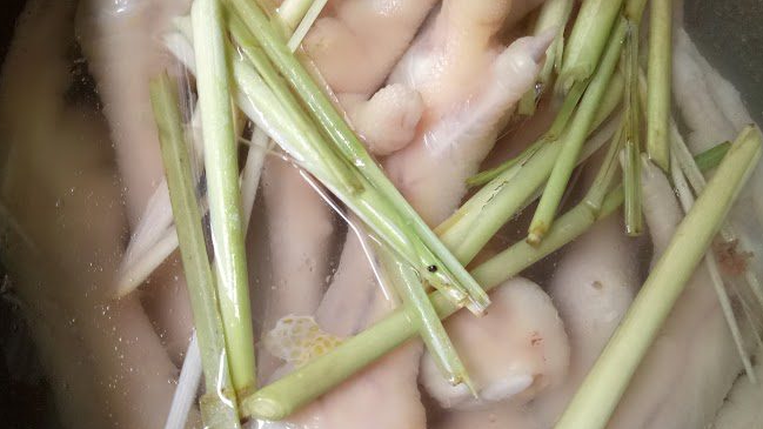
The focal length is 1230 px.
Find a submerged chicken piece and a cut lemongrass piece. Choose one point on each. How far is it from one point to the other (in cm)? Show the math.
Submerged chicken piece: pixel (78, 273), depth ≈ 27.6 cm
Cut lemongrass piece: pixel (407, 328), depth ≈ 26.2 cm
Offset in the image plane ≈ 7.5 cm
Depth offset = 27.6 - 26.2 = 1.4 cm
Total distance = √(offset in the image plane² + depth offset²) = √(7.5² + 1.4²) = 7.6 cm
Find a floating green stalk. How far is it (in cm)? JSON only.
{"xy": [222, 188], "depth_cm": 26.8}
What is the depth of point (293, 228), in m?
0.28
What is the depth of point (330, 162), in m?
0.27
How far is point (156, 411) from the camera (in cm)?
26.7
